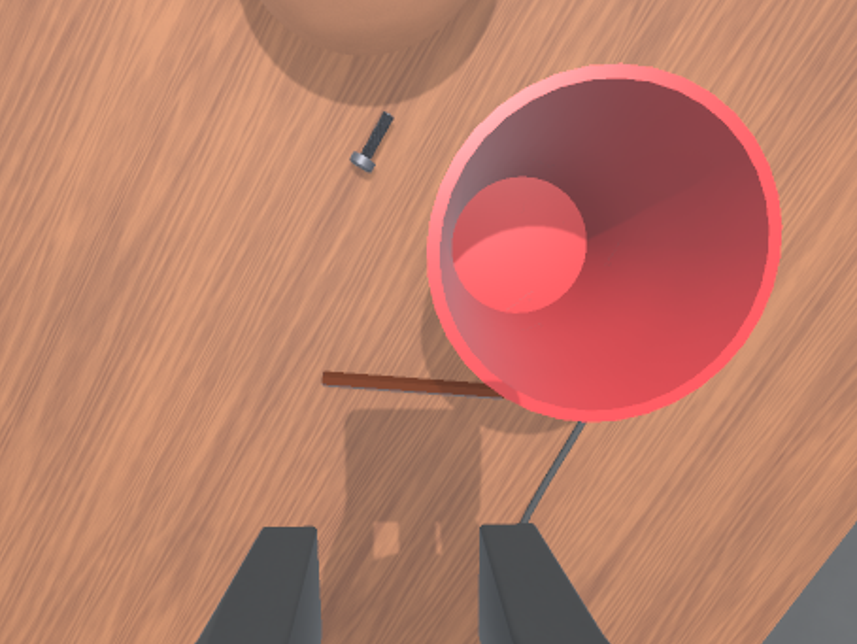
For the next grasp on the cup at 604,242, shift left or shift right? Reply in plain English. For the cup at 604,242, it's right.
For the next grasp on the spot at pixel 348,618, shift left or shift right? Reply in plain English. For the spot at pixel 348,618, it's left.
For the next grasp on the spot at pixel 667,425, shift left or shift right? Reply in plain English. For the spot at pixel 667,425, it's right.
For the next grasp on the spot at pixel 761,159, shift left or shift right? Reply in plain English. For the spot at pixel 761,159, it's right.
